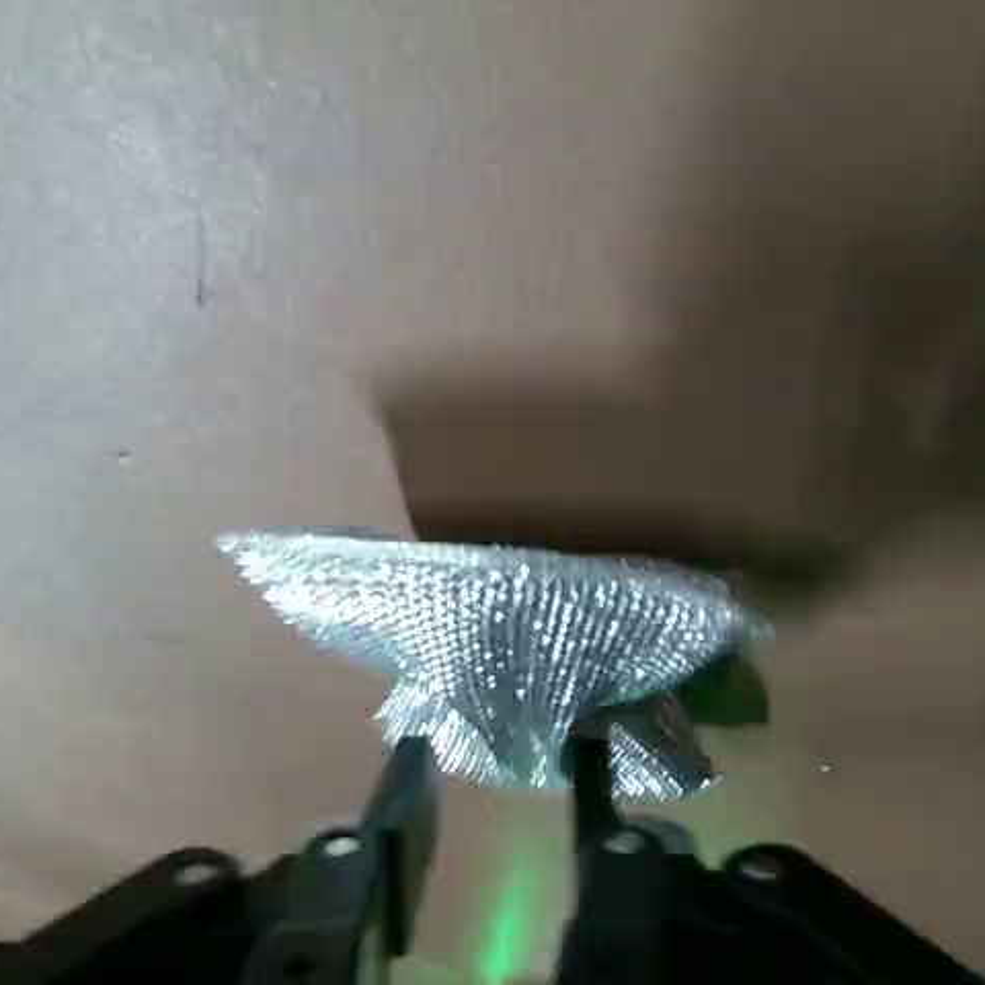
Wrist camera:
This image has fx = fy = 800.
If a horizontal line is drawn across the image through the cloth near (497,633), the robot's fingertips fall below it.
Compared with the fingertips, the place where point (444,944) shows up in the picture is lower.
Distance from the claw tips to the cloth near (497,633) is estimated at 4 centimeters.
